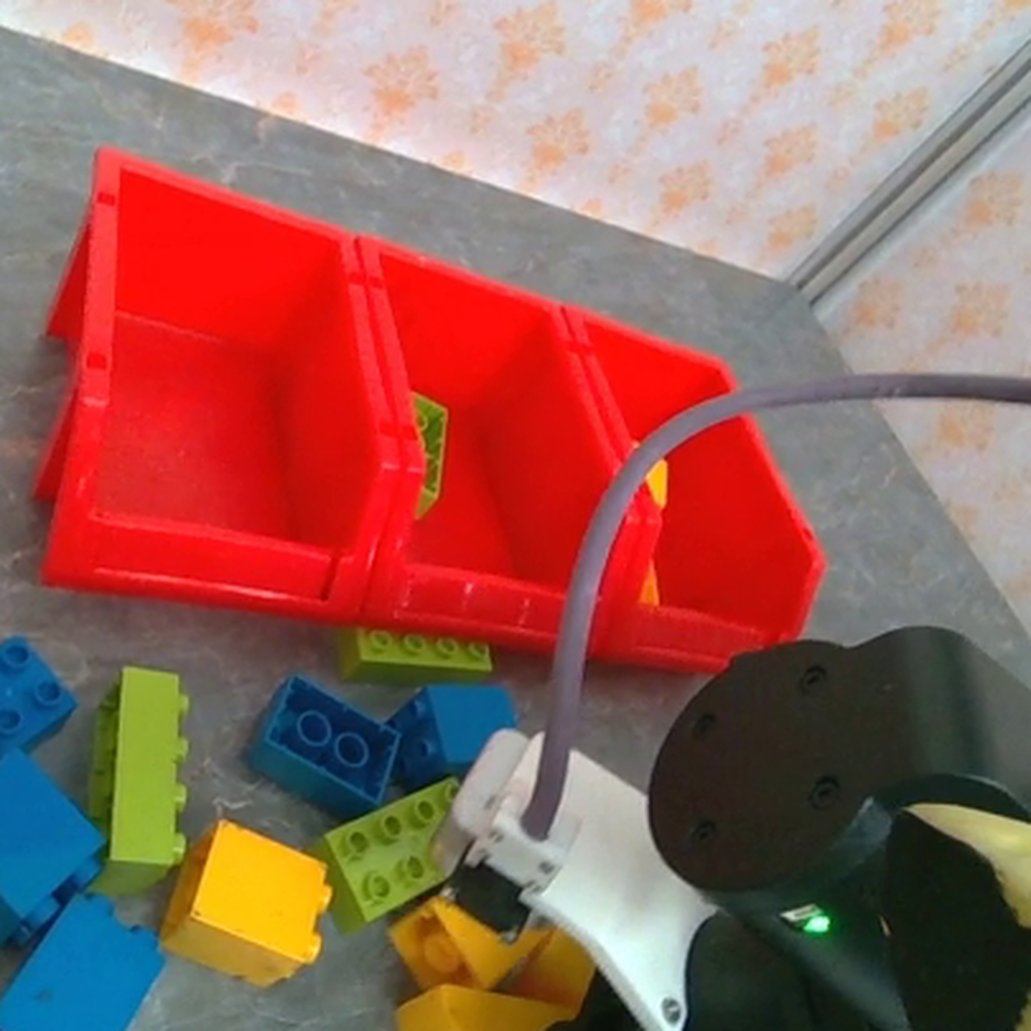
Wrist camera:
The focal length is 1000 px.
**To crop the yellow square brick at (250, 897) out of the photo while keeping the narrow lime green brick at (380, 655), which edge should you trim from: bottom or top?
1. top 2. bottom**
2

**In image coordinates where y increases downward, which object has the bigger y value: the yellow square brick at (250, 897) or the narrow lime green brick at (380, 655)?
1. the yellow square brick 2. the narrow lime green brick**
1

